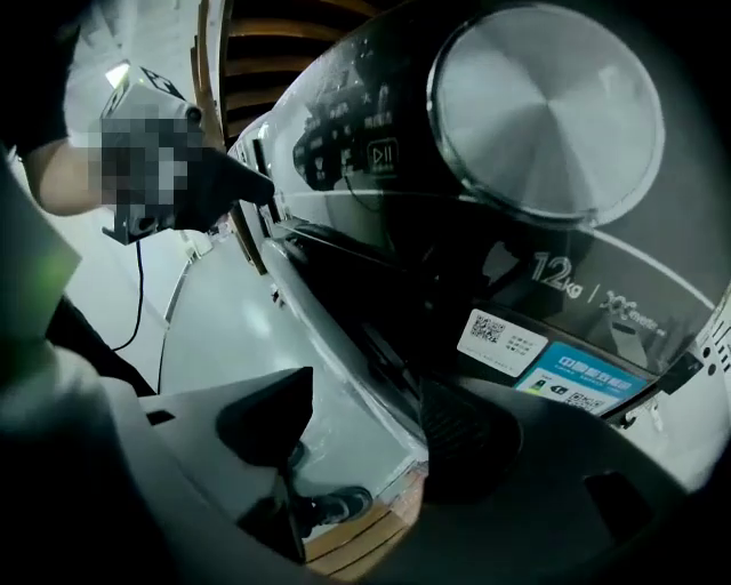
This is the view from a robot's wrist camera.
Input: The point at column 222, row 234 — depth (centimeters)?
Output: Somewhere near 314.8 centimeters.
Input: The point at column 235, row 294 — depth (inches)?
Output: It's 63.2 inches away.
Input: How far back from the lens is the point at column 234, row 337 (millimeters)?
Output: It's roughly 1223 millimeters from the lens.
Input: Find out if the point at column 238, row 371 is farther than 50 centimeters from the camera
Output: yes
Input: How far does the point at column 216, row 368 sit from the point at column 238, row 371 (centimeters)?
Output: Straight line: 27.3 centimeters.
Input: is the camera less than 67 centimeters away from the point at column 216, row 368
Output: no
